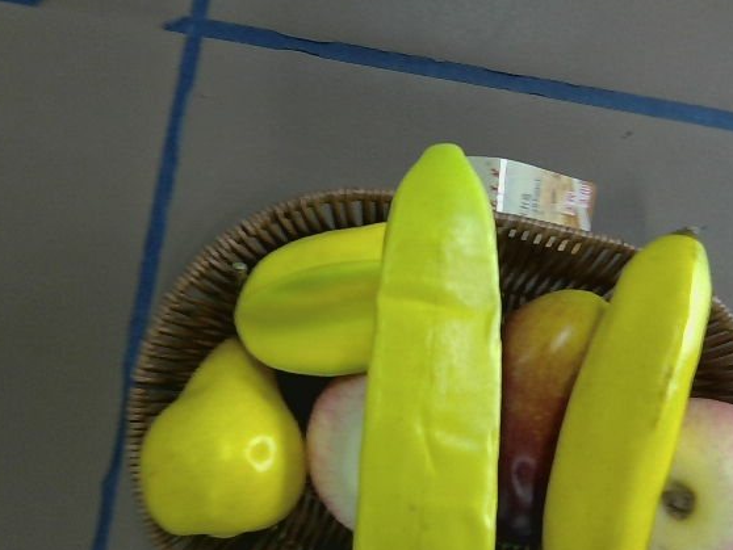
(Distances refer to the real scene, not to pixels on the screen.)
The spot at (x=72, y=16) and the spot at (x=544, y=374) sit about 32 centimetres from each other.
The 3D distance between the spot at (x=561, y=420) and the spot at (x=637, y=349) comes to 4 centimetres.
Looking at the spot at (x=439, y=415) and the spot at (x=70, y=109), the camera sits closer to the spot at (x=439, y=415).
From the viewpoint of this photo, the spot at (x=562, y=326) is 26 centimetres away.
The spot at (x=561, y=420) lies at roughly 25 centimetres from the camera.
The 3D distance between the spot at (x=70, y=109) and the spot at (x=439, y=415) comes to 31 centimetres.
